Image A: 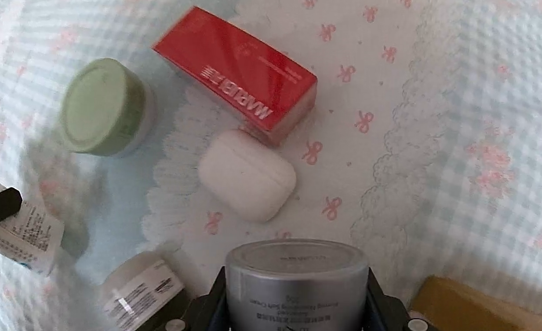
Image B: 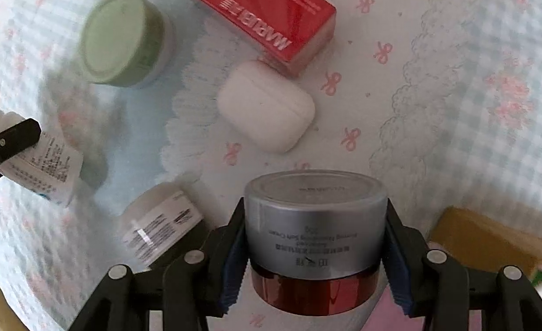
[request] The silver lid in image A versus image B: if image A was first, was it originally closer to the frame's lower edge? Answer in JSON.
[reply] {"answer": "yes"}
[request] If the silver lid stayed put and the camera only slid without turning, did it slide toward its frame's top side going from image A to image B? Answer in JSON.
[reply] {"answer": "no"}
